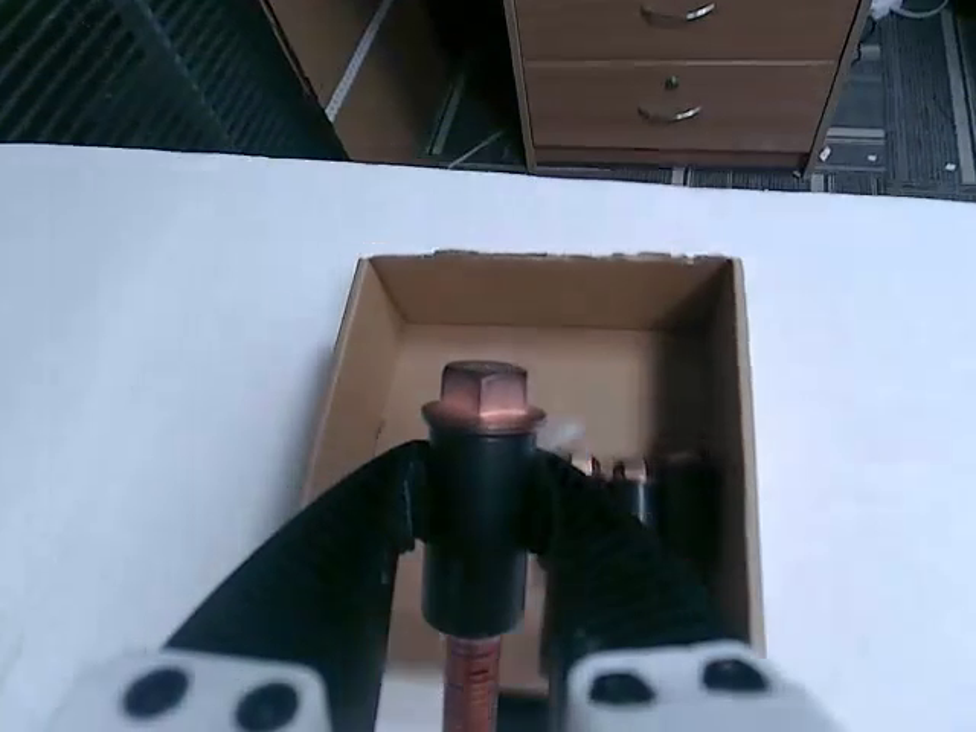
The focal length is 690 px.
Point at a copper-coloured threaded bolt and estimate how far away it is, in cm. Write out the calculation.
Position in the image: (473, 659)
Edge pixels: (446, 683), (497, 686)
Span in the image = sqrt((497 - 446)**2 + (686 - 683)**2) = 51 px
Physical span ~ 1.0 cm
Depth = focal length * physical span / span in the image = 690 * 1.0 / 51 = 13.5 cm
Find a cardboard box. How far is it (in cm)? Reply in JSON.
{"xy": [632, 343], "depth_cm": 30.6}
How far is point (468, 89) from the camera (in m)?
1.388
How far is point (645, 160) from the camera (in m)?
1.222
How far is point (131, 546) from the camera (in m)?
0.298
